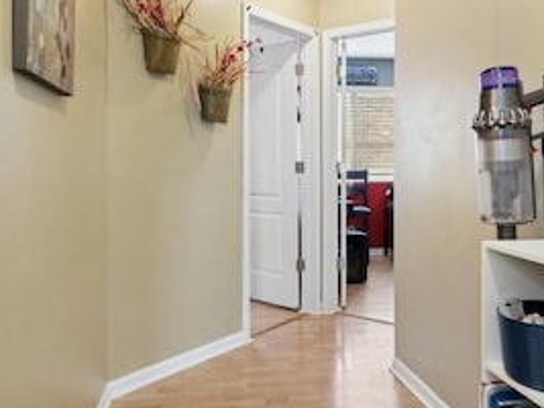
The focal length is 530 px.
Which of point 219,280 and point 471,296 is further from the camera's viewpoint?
point 219,280

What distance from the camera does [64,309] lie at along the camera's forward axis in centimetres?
178

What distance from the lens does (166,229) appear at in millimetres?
2895

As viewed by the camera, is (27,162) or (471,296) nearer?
(27,162)

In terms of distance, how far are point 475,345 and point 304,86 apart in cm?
238

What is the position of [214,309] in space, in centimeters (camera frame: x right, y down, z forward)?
(-35, 62, 322)

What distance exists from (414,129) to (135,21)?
4.94ft

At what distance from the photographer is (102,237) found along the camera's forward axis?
2425 mm

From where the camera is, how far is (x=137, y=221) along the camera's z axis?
2.71 meters

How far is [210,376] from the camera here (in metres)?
2.91

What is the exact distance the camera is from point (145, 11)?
2.53 m

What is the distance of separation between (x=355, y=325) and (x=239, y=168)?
1471 millimetres

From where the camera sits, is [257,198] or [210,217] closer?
[210,217]

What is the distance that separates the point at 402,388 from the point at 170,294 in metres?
1.31

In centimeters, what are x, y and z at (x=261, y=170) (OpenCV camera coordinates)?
(-9, -28, 422)

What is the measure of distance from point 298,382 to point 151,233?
3.58 feet

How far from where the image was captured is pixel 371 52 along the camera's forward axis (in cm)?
673

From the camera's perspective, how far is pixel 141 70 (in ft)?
8.78

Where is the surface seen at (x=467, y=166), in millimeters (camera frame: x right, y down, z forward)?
(792, -159, 2164)

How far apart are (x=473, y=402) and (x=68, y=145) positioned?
1.81 m

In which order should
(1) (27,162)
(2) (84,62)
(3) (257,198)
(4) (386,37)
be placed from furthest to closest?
1. (4) (386,37)
2. (3) (257,198)
3. (2) (84,62)
4. (1) (27,162)

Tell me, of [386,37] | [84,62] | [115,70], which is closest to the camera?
[84,62]

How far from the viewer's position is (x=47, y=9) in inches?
57.3
